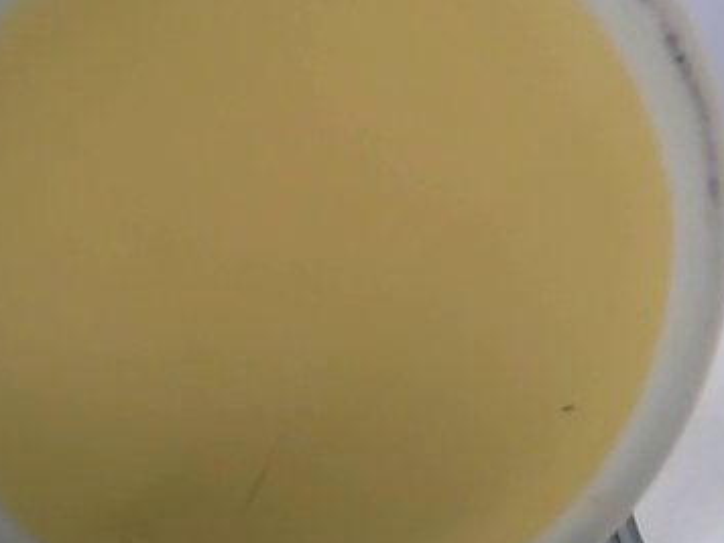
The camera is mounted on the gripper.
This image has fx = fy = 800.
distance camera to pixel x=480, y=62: 65 millimetres
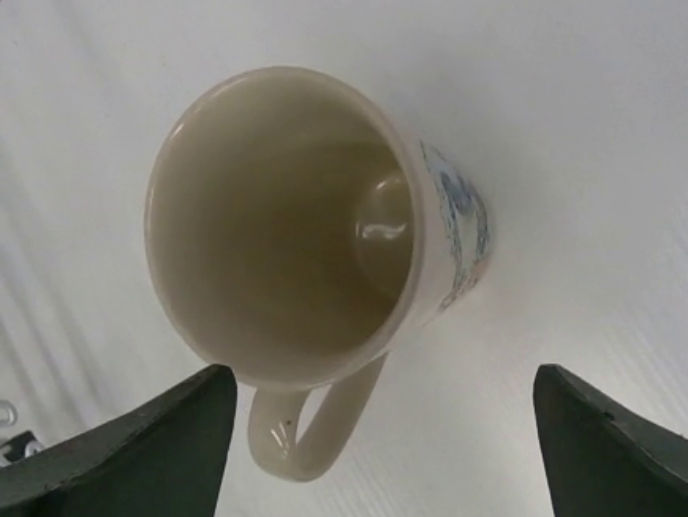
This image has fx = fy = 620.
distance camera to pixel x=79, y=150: 403 millimetres
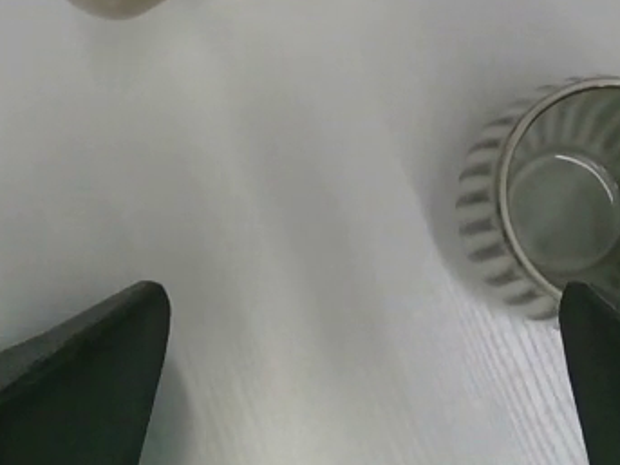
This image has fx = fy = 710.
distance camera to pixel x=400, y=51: 329 millimetres
